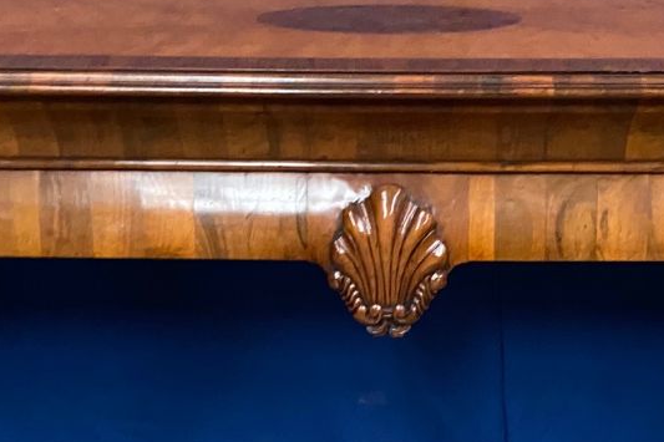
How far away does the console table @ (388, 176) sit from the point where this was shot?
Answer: 1.4 meters
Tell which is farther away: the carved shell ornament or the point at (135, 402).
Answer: The point at (135, 402)
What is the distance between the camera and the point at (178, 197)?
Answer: 1.5 meters
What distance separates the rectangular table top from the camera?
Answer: 1.5 meters
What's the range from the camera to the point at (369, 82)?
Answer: 1.4 meters
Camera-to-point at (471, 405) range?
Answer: 2.1 meters
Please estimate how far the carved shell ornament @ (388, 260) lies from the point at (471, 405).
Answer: 0.6 meters
